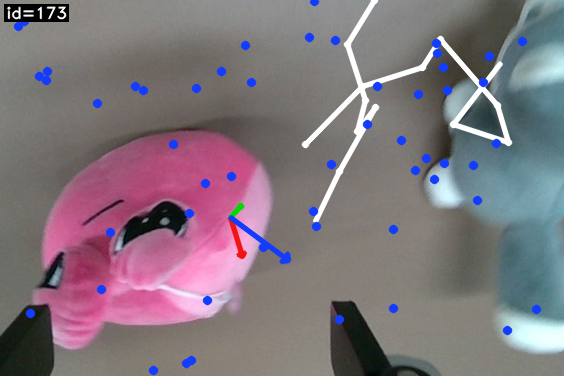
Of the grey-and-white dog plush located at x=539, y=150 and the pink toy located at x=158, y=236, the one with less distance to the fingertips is the pink toy.
